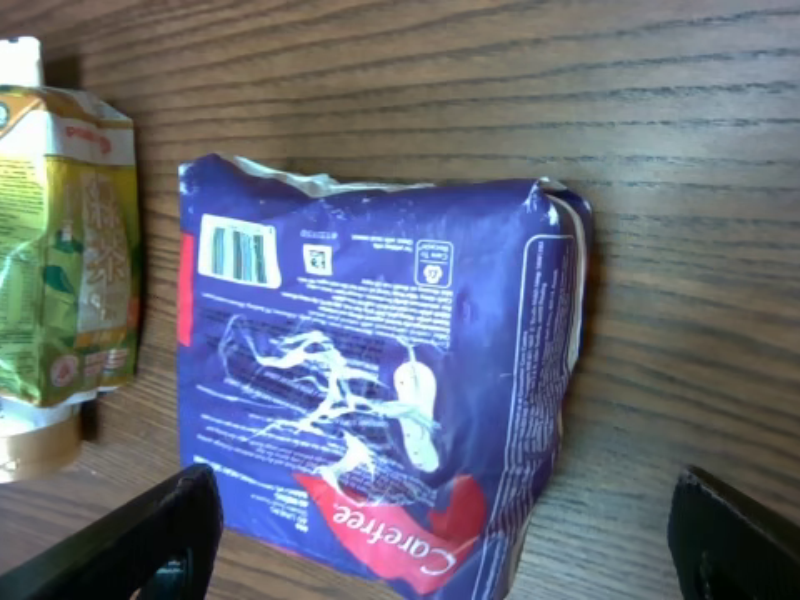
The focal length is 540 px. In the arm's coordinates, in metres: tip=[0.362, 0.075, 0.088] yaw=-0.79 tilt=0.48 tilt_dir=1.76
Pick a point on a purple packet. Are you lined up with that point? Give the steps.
Purple packet: pixel (382, 299)
Spot straight below the gripper: (513, 410)
Error right in the image: about -0.036 m
Error up in the image: about 0.026 m
Image right, in the arm's axes = (cos(yaw), sin(yaw)) = (cos(-0.79), sin(-0.79)) = (0.704, -0.710)
Image up, in the arm's axes = (-sin(yaw), cos(yaw)) = (0.710, 0.704)
Move = error right * image right + error up * image up = -0.036 * (0.704, -0.710) + 0.026 * (0.710, 0.704) = (-0.007, 0.044) m
New position = tip + move = (0.362, 0.075) + (-0.007, 0.044) = (0.355, 0.119) m
Distance to move = sqrt((-0.007)^2 + 0.044^2) = 0.045 m
Lined up (within 0.02 m)? 0.045 >= 0.02, so no
